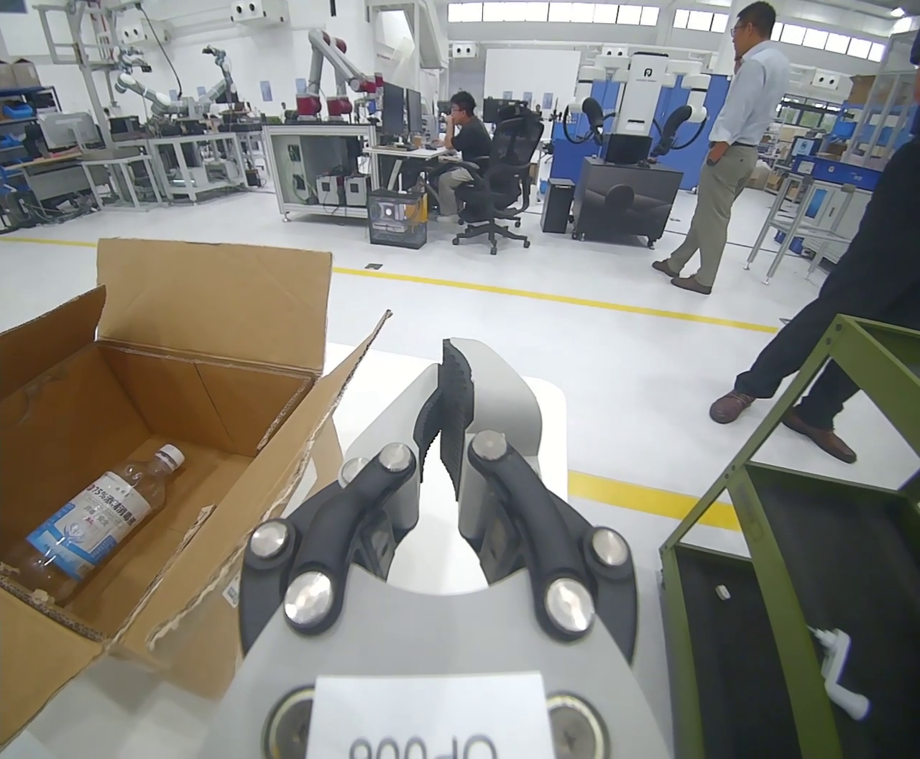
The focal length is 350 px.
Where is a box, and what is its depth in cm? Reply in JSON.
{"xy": [205, 354], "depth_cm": 36.7}
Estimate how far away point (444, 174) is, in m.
3.224
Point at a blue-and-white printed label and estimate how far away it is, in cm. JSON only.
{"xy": [84, 530], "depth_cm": 30.8}
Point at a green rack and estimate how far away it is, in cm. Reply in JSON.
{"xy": [755, 660], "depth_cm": 63.1}
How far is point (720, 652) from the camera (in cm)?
64.9
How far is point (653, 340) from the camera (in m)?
1.839
